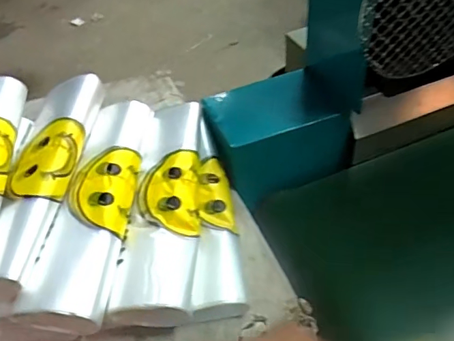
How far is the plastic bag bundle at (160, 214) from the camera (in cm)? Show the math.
Opposite edges: (174, 105), (146, 325)
Real size ≈ 26.9 cm
Size in the image = √((174 - 146)² + (325 - 105)²) = 222 px
Focal length ≈ 470 px
Depth = focal length · real size / size in the image = 470 · 26.9 / 222 = 57.0 cm
